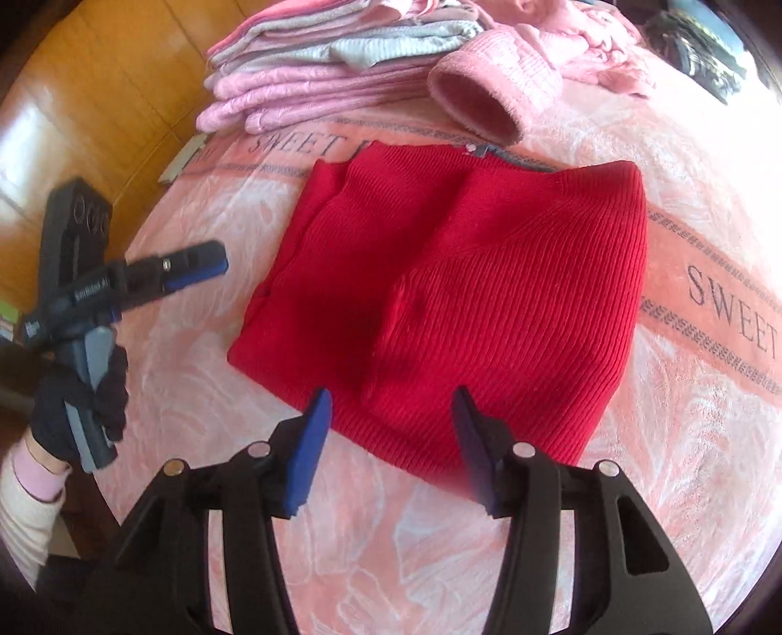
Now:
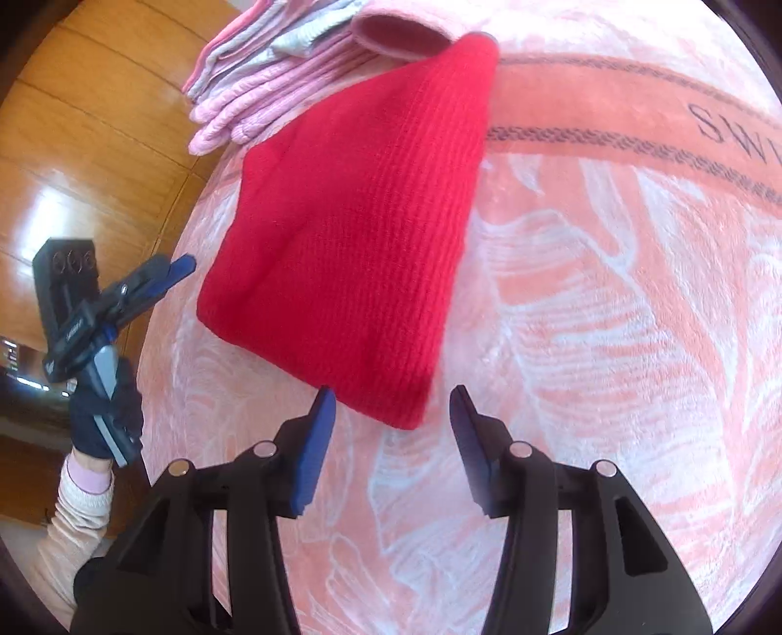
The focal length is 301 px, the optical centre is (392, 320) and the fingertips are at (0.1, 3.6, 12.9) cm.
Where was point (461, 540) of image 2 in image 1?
[469, 569]
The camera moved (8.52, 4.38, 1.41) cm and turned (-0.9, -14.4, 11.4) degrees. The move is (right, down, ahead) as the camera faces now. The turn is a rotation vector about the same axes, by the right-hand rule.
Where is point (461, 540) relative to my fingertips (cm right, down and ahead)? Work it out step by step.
In image 1: (469, 569)
Lens distortion: too large to triangulate
Depth ≈ 11.4 cm
Right of the camera ≈ 3.3 cm
Down from the camera ≈ 10.7 cm
Offset = (right, down, depth) − fingertips = (3.3, 10.7, 11.4) − (0.1, 3.6, 12.9) = (3.2, 7.1, -1.5) cm
Would the fingertips close on that exact spot? no
